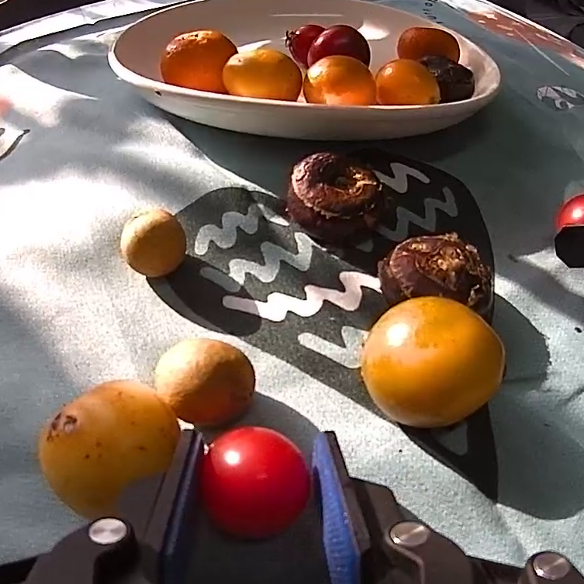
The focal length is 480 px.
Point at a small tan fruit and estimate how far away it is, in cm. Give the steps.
Position in the image: (207, 381)
Opposite edges: (155, 371), (253, 393)
Apparent span = √((253 - 155)² + (393 - 371)²) = 100 px
Real span ≈ 2.9 cm
Distance from the camera = focal length · real span / apparent span = 480 · 2.9 / 100 = 13.9 cm
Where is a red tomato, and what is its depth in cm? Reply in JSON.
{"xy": [254, 475], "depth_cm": 11.0}
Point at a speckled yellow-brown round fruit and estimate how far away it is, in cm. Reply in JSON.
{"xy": [431, 360], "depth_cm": 11.9}
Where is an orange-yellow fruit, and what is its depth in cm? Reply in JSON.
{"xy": [194, 59], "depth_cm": 23.2}
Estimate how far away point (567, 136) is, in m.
0.26
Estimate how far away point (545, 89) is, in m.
0.28
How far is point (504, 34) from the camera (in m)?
0.37
